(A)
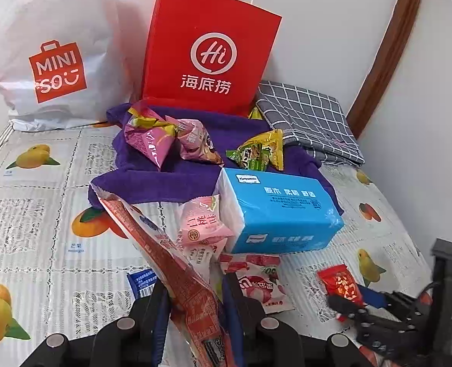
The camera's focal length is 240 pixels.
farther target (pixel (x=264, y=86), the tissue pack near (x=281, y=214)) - pixel (x=264, y=86)
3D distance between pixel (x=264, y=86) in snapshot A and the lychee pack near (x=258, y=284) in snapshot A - 501 millimeters
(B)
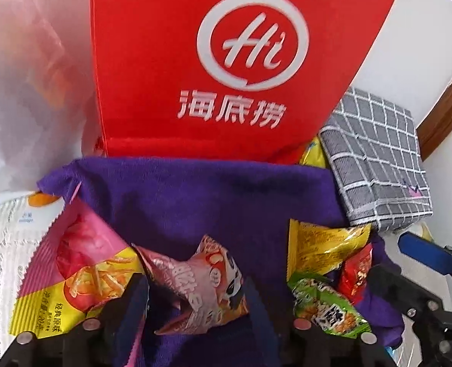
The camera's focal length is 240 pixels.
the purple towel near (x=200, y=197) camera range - 233 millimeters
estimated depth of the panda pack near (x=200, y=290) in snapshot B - 123 millimeters
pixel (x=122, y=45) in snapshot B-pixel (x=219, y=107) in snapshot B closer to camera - pixel (x=122, y=45) in snapshot B
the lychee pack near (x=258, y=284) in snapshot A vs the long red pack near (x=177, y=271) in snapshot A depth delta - 113 millimeters
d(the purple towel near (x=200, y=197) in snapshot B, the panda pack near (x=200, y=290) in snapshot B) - 120 millimeters
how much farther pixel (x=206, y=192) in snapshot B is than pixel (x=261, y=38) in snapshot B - 90 millimeters
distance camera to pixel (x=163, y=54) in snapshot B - 143 millimeters
